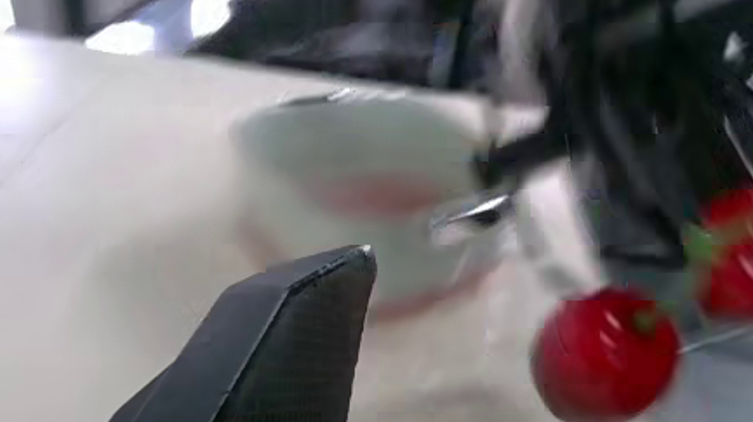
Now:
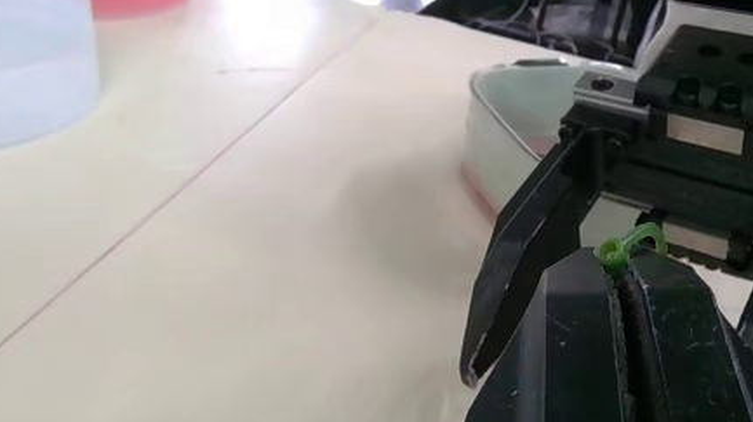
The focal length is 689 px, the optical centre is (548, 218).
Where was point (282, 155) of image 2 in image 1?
[11, 239]
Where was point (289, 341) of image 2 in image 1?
out of view
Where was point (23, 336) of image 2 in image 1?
out of view
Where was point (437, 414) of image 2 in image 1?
out of view
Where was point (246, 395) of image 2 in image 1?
out of view
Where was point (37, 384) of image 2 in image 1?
out of view
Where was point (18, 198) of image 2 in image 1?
out of view
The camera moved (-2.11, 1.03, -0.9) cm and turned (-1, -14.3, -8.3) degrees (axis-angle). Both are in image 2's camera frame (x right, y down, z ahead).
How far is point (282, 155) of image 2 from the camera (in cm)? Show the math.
In image 1: (11, 239)
Lens distortion: too large to triangulate
Depth ≈ 45.8 cm
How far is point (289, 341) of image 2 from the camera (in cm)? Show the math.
In image 1: out of view, so can't triangulate
Depth ≈ 32.9 cm
